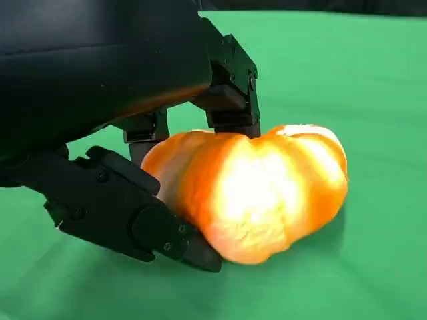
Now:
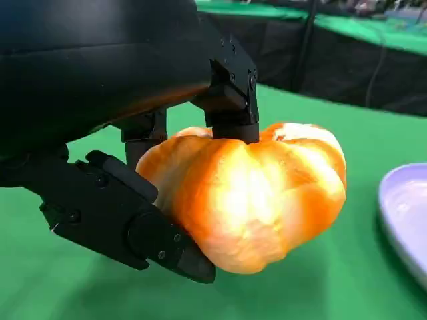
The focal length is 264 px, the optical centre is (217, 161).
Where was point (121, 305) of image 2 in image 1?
[205, 278]
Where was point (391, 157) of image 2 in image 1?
out of view
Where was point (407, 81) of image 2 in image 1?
out of view
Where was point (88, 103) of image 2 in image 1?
on the gripper
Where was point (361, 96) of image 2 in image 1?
out of view
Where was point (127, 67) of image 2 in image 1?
on the gripper
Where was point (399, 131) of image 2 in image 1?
out of view
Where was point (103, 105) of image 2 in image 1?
on the gripper
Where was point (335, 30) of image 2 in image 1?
out of view
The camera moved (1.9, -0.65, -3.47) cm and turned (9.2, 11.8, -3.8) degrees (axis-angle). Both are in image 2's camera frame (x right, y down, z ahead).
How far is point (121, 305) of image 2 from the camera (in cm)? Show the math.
Match in image 1: (205, 278)
Lens distortion: small
Without the rotation = (205, 278) rotated by (-9.2, -11.8, 3.8) degrees = (135, 336)
Disparity in y = 336 − 305 = 31 px
Pixels from centre = 336 − 161 = 175 px
Depth = (focal length × move down − pixels from centre × move ahead) / disparity = (264 × (-0.65) − 175 × (-3.47)) / 31 = (-171.6 − (-607.25)) / 31 = 435.65 / 31 = 14.1 cm
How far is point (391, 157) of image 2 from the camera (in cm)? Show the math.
Match in image 1: out of view, so can't triangulate
Estimated depth ≈ 31.7 cm
